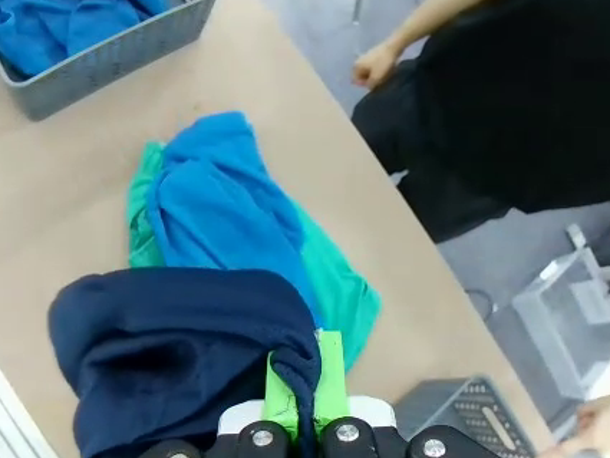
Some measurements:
The spot at (599, 349) is how far from the camera, in centimeters? Answer in a sentence.
It's roughly 193.1 cm from the lens.
The spot at (434, 69) is how far from the camera, in centimeters? Answer in a sentence.
It's roughly 80.9 cm from the lens.
The spot at (534, 336) is how far from the camera, in centimeters? Answer in a sentence.
It's roughly 186.3 cm from the lens.
The spot at (330, 322) is how far from the camera, in centimeters? Answer in a sentence.
It's roughly 67.7 cm from the lens.
The spot at (369, 138) is how far from the camera, in centimeters? Answer in a sentence.
It's roughly 98.1 cm from the lens.
The spot at (406, 266) is how far from the camera, in centimeters? Answer in a sentence.
It's roughly 74.9 cm from the lens.
How far is it from the spot at (369, 138) over to the spot at (330, 322), in centimeters? Tell me briefly.
Roughly 43.2 cm.
